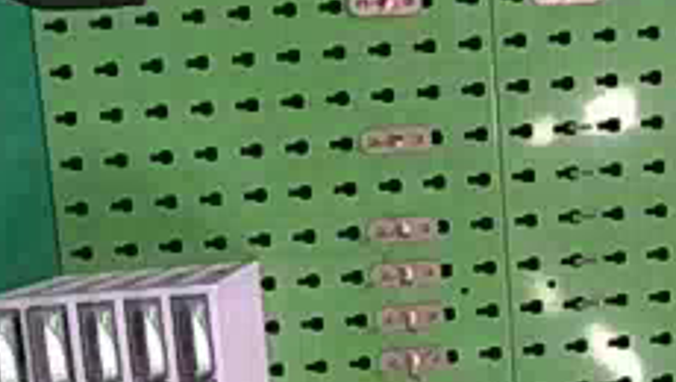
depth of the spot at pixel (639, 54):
66.7 cm.
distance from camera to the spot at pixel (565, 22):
67.7 cm.
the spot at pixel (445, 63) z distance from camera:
69.7 cm.
